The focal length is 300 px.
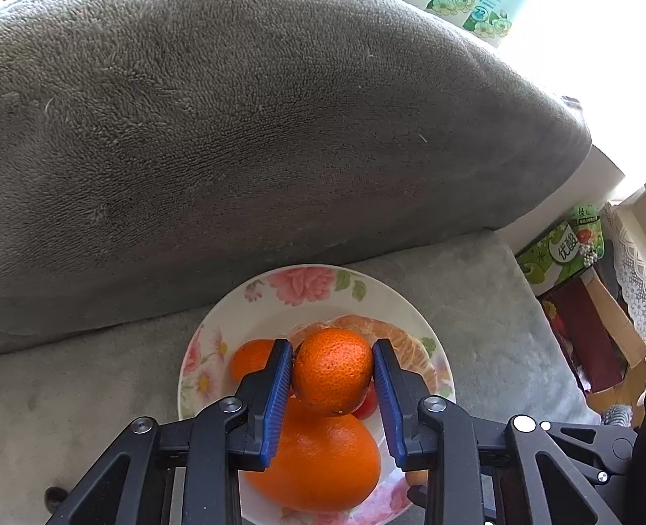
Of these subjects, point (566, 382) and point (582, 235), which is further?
point (582, 235)

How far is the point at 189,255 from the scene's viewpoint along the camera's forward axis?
14.4 cm

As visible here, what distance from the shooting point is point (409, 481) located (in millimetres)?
126

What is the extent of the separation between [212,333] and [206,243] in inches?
2.18

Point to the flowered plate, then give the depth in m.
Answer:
[288,287], 0.198 m

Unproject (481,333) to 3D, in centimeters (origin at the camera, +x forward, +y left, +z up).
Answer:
(25.8, -15.2, -6.8)

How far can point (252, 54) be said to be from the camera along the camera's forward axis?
71 millimetres

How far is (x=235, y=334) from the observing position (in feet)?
0.57

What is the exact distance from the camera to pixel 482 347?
25.0 centimetres

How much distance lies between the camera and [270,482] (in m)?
0.11

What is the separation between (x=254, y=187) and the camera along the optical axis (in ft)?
0.41

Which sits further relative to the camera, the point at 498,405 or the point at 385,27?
the point at 498,405

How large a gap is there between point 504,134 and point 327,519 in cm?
25.8

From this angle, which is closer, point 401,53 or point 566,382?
point 401,53

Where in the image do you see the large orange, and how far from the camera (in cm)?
(318,458), 11.6 cm

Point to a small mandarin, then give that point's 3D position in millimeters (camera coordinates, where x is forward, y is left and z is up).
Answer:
[333,370], at (102, -3, -38)

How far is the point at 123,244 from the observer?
0.10 metres

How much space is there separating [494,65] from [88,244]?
0.20 m

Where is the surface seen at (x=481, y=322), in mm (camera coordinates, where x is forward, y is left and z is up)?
(264, -156, -59)

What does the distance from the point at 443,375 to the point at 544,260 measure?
1.911ft
